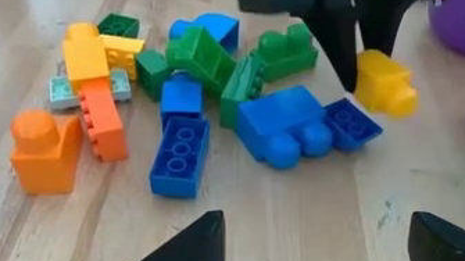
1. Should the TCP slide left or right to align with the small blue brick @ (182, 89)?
Left, that's it.
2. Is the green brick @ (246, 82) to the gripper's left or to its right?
The green brick @ (246, 82)? left.
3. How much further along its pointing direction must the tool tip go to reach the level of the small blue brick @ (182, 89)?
That'd be 0.260m.
